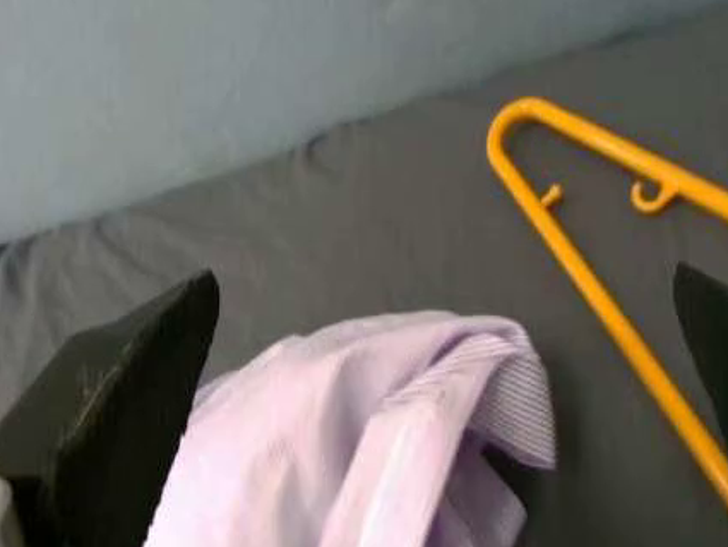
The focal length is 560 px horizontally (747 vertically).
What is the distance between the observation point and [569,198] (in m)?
0.368

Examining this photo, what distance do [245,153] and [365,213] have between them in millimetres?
177

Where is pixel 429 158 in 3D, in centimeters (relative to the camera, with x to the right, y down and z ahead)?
(5.2, -6.8, 44.3)

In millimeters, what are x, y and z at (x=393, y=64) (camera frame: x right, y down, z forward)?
(26, -135, 483)

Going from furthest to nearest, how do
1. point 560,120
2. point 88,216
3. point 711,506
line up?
point 88,216 > point 560,120 > point 711,506

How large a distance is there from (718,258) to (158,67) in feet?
1.492

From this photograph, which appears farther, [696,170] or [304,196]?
[304,196]

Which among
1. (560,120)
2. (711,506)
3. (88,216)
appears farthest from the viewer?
(88,216)

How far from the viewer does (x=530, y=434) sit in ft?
0.901

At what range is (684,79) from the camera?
361mm

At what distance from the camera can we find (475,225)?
396mm

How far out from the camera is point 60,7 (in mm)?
477

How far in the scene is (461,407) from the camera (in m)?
0.259

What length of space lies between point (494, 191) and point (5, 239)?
60.0cm

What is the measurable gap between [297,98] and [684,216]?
0.333m

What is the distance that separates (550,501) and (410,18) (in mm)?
301

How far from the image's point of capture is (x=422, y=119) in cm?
46.6

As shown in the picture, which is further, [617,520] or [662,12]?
[662,12]

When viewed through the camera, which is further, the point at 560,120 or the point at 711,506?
the point at 560,120

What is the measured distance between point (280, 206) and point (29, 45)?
0.786ft

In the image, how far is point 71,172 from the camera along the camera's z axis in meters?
0.610

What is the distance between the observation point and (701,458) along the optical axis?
26.8cm

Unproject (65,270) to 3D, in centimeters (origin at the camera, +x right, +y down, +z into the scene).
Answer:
(-31.4, -0.2, 60.7)
